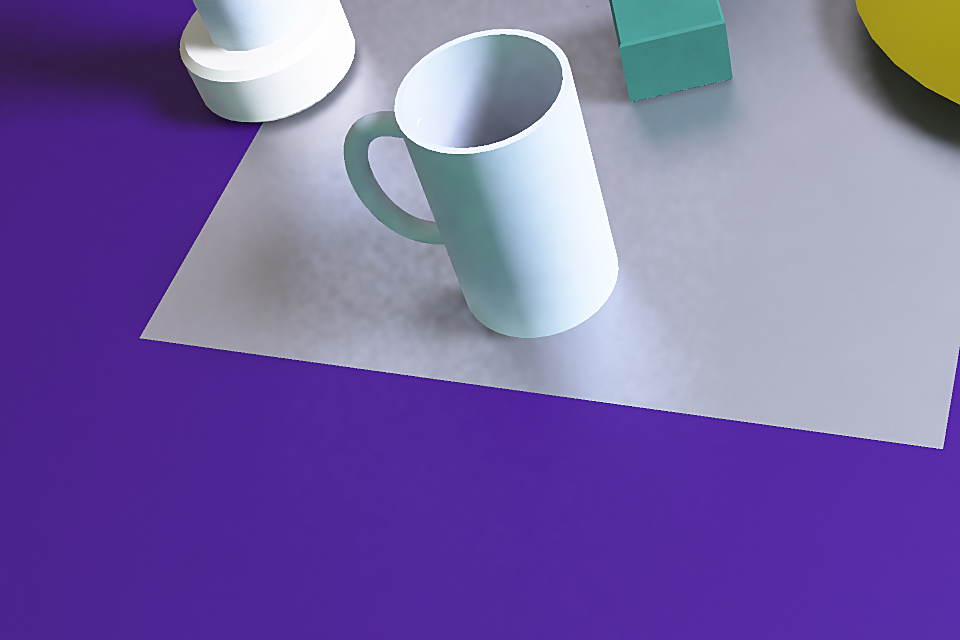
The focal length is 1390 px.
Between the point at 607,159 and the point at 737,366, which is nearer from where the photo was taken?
the point at 737,366

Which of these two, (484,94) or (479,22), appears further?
(479,22)

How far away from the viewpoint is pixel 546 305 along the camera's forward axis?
560 millimetres

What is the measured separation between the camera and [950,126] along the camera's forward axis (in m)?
0.594

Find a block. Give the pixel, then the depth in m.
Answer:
(670,45), 0.625 m

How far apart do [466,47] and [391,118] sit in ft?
0.131

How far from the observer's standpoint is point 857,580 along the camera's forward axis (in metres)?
0.475

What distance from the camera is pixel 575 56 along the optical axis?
0.680 m

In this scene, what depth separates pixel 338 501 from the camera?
54.7 cm

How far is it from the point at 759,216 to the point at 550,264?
103mm

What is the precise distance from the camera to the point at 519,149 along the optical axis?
0.497 meters

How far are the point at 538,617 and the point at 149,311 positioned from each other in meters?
0.251

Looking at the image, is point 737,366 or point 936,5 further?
point 936,5

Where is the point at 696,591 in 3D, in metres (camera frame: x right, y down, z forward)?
(0.076, 0.095, 0.487)

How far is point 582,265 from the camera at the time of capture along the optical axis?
21.80 inches

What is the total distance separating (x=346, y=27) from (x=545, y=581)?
331 millimetres

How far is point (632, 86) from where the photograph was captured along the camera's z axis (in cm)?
64.2

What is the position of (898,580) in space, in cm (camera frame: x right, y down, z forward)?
(14.2, 8.8, 47.1)
